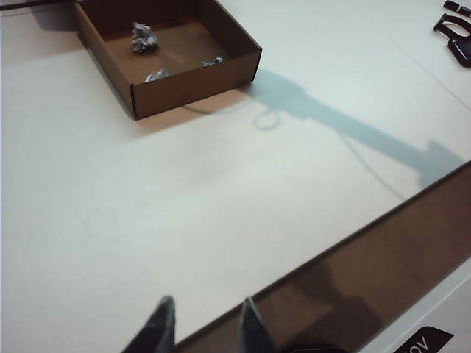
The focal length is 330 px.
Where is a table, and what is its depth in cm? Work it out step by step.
Position in the image: (185, 191)
Edges: (5, 176), (444, 175)
Apparent size = √((444 − 5)² + (176 − 175)²) = 439 px
True size ≈ 59.9 cm
Distance = focal length × true size ÷ apparent size = 330 × 59.9 ÷ 439 = 45.0 cm
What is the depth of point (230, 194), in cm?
43.0
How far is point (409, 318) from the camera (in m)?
0.384
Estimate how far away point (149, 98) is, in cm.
44.5
